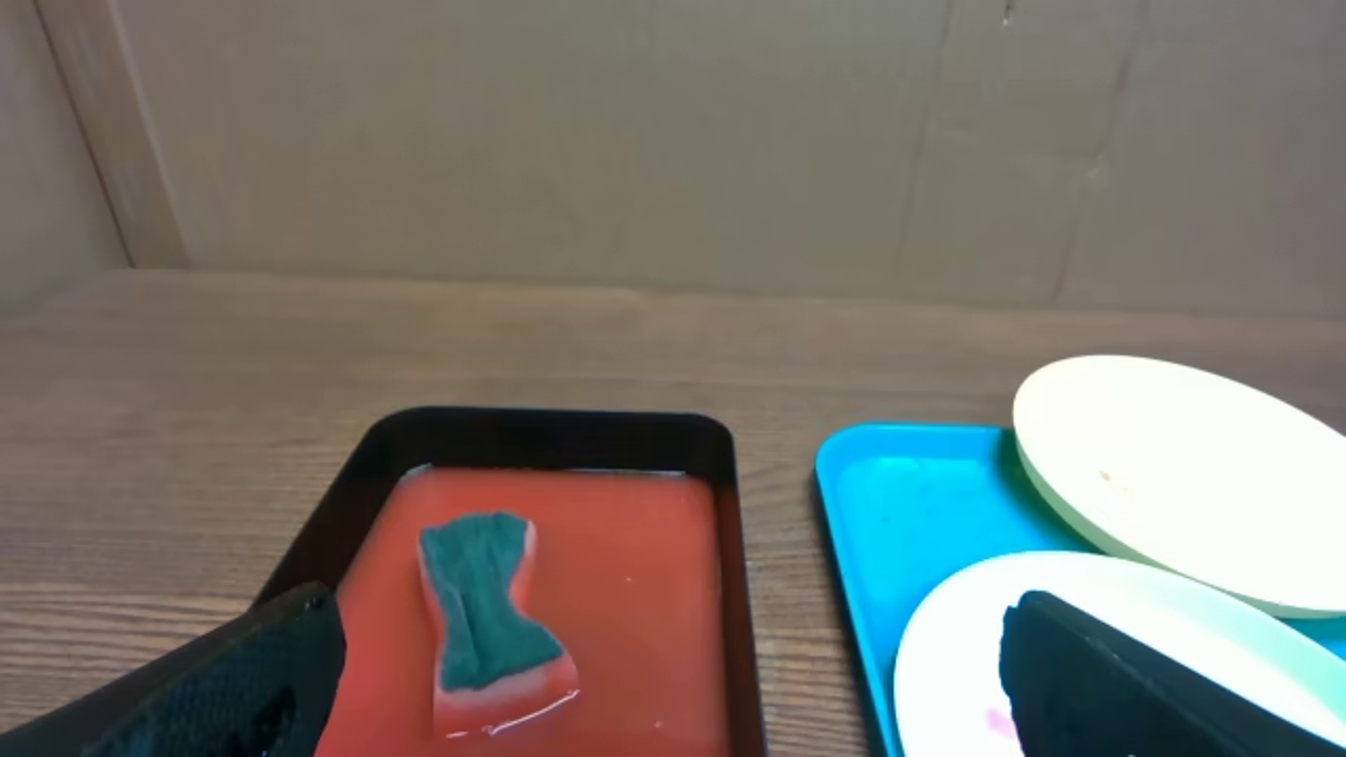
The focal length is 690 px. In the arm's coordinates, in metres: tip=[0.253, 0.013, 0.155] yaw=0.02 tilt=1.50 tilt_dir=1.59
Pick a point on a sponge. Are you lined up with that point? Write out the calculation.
Sponge: pixel (507, 673)
Going straight down, the gripper lands: below the picture
Offset right in the picture ≈ -0.053 m
Offset up in the picture ≈ 0.091 m
Picture right, in the arm's axes = (cos(yaw), sin(yaw)) = (cos(0.02), sin(0.02)) = (1.000, 0.020)
Picture up, in the arm's axes = (-sin(yaw), cos(yaw)) = (-0.020, 1.000)
Move = offset right · picture right + offset up · picture up = -0.053 · (1.000, 0.020) + 0.091 · (-0.020, 1.000) = (-0.055, 0.090) m
New position = tip + move = (0.253, 0.013) + (-0.055, 0.090) = (0.198, 0.103) m
Distance to move = √((-0.055)² + 0.090²) = 0.105 m
Lined up (within 0.02 m)? 0.105 ≥ 0.02, so no
